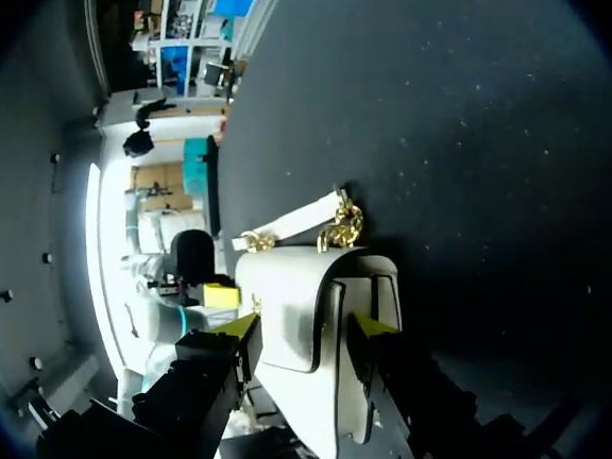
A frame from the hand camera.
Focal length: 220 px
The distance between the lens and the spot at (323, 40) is 0.141 m.
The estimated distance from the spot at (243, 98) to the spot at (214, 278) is 0.349 m.
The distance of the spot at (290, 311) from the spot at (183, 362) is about 0.066 m.
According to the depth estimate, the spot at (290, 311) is 0.118 m from the camera.
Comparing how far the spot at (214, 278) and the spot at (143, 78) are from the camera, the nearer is the spot at (214, 278).
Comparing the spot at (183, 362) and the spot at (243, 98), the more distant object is the spot at (243, 98).
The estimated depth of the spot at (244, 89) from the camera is 0.382 m.
